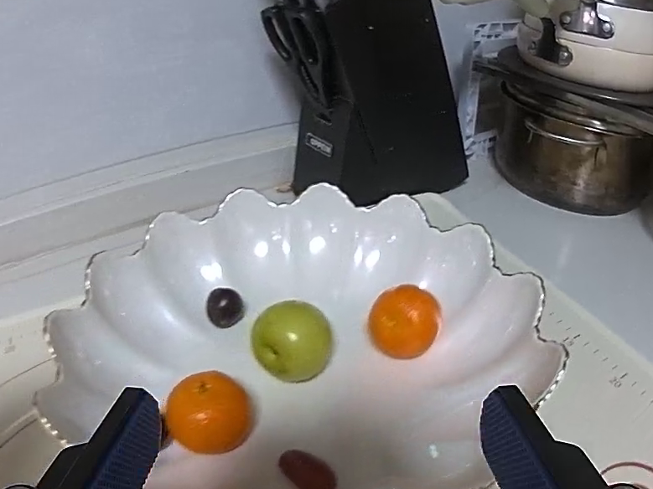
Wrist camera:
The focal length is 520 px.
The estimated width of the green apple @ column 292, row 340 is 4.9 centimeters.
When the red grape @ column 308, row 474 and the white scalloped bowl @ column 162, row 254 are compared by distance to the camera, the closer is the red grape.
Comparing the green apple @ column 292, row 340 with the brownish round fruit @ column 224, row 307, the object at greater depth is the brownish round fruit.
